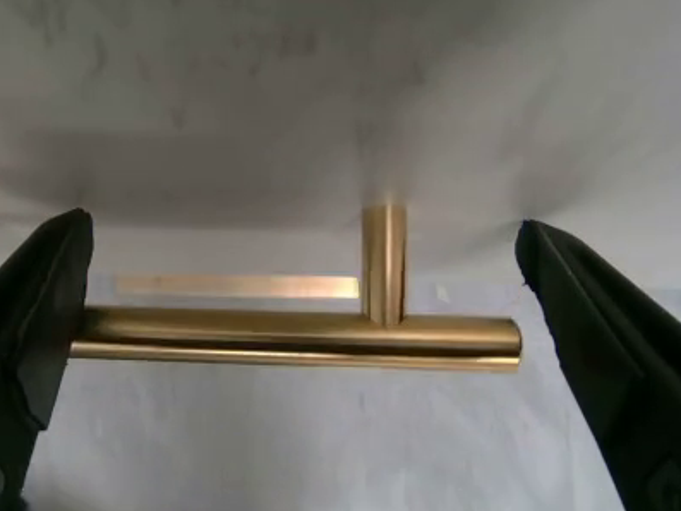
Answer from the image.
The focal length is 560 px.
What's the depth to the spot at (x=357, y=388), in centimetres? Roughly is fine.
51 centimetres
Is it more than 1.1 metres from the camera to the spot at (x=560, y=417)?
No
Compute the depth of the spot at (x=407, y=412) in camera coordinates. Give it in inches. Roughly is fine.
20 inches
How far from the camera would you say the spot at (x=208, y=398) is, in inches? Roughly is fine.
19 inches
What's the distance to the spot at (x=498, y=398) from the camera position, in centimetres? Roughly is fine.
53 centimetres
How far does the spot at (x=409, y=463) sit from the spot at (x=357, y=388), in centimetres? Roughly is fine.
8 centimetres
